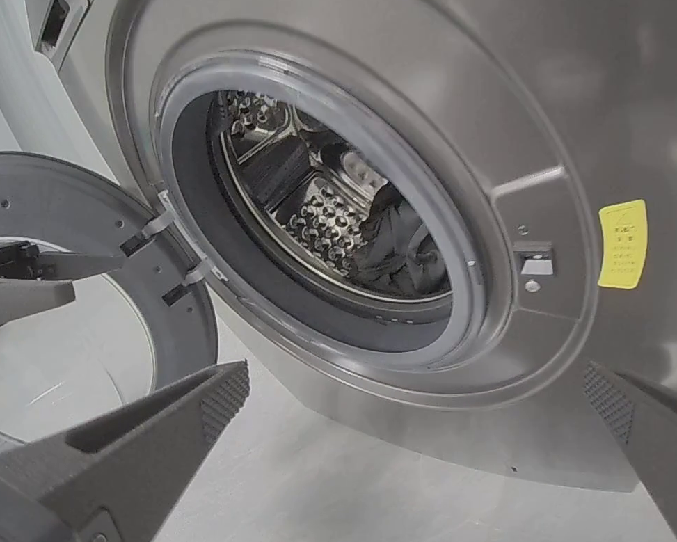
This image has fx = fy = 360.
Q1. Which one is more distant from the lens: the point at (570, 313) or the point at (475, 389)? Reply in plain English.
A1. The point at (475, 389) is further away.

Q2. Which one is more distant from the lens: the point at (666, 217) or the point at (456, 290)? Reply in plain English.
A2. The point at (456, 290) is further away.

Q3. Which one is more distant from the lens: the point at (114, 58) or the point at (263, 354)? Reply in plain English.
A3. The point at (263, 354) is further away.

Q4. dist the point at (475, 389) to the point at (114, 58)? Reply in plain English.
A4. ~0.439 m

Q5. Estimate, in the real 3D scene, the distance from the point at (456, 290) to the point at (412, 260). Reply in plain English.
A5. Close to 0.179 m.

